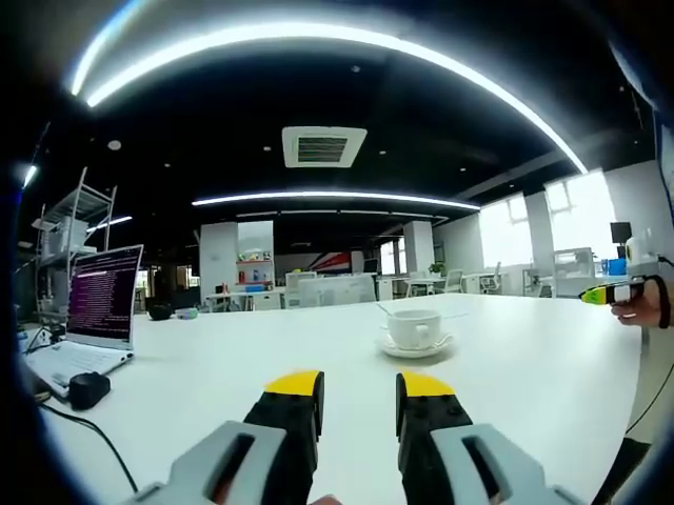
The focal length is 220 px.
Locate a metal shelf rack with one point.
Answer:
[65, 226]

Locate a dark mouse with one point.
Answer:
[88,389]

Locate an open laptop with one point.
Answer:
(97, 307)

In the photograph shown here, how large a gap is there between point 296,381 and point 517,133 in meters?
3.50

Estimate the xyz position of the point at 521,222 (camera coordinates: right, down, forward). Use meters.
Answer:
(3.922, -1.172, 4.015)

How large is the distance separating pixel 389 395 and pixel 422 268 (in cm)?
578.6

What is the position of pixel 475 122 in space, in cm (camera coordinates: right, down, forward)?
(148.6, -183.6, 195.3)

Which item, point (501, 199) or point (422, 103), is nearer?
point (422, 103)

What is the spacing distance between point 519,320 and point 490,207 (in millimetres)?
5697

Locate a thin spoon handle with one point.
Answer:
(387, 311)

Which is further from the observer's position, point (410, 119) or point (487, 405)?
point (410, 119)

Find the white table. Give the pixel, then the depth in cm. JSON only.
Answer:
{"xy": [527, 367], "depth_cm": 22.5}

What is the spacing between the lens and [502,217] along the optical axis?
454.4 cm

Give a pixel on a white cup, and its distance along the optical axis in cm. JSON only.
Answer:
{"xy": [415, 328], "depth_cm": 33.9}

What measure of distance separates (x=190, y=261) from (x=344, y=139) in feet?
15.70

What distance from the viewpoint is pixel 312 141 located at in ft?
7.21

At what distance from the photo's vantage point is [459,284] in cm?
391.1

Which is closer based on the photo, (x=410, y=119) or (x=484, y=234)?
(x=410, y=119)

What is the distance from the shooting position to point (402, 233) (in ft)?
19.66

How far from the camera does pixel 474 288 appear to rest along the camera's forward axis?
157.37 inches

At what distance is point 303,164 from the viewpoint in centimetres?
272.9

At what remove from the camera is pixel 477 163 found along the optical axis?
9.676ft

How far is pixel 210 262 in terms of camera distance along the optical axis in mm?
4673
